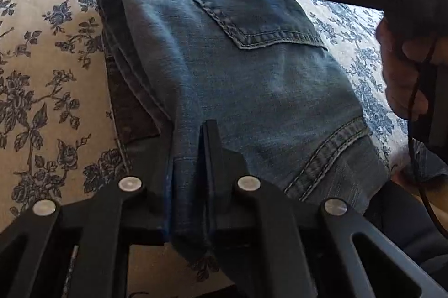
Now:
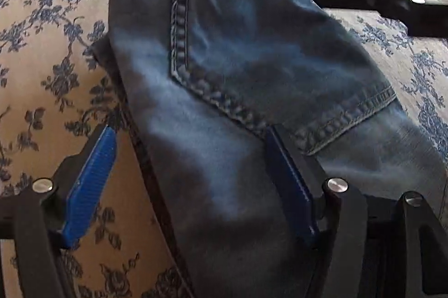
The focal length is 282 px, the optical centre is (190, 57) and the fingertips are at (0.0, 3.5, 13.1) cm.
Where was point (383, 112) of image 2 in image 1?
[312, 49]
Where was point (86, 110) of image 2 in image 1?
[74, 36]
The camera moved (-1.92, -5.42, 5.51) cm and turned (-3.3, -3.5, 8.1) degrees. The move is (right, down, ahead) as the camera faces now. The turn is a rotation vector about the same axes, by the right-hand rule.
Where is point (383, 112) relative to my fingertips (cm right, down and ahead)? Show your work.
In image 1: (312, 49)
Lens distortion: too large to triangulate
Depth ≈ 11.9 cm
Right of the camera ≈ 10.0 cm
Down from the camera ≈ 2.9 cm
From the fingertips = (right, down, depth) − fingertips = (10.0, 2.9, 11.9) − (0.0, 3.5, 13.1) = (10.0, -0.6, -1.2) cm
If I closed now, would that point be between the fingertips? no
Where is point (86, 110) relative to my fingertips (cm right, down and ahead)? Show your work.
In image 1: (74, 36)
Lens distortion: small
Corrected for the turn = (74, 36) rotated by (3.3, 3.5, -8.1) degrees = (90, 35)
Shift in y = 35 − 110 = -75 px
Pixels from centre = 35 − 57 = -22 px
Depth = (focal length × move down − pixels from centre × move ahead) ÷ shift = (282 × (-5.42) − (-22) × 5.51) ÷ (-75) = (-1528.44 − (-121.22)) ÷ (-75) = -1407.22 ÷ (-75) = 18.8 cm
Right of the camera ≈ -7.4 cm
Down from the camera ≈ 3.8 cm
From the fingertips = (right, down, depth) − fingertips = (-7.4, 3.8, 18.8) − (0.0, 3.5, 13.1) = (-7.4, 0.3, 5.7) cm
If I closed now, would that point be between the fingertips? no
